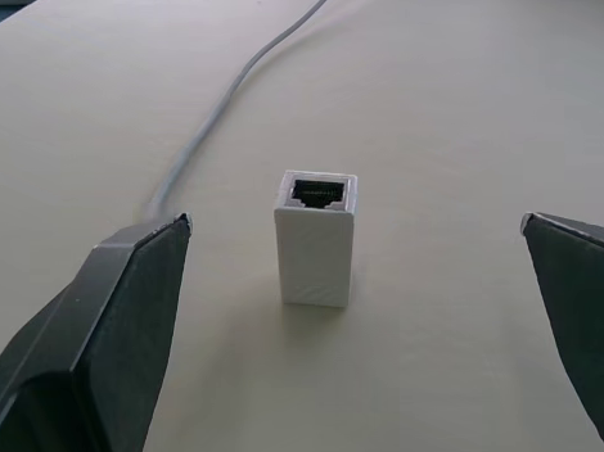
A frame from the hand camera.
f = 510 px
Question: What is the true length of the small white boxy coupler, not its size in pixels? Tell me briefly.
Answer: Approximately 1.4 inches.

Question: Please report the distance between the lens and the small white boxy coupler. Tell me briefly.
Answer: Roughly 4.9 inches from the viewpoint.

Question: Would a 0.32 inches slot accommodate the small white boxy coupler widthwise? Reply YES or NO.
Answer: NO

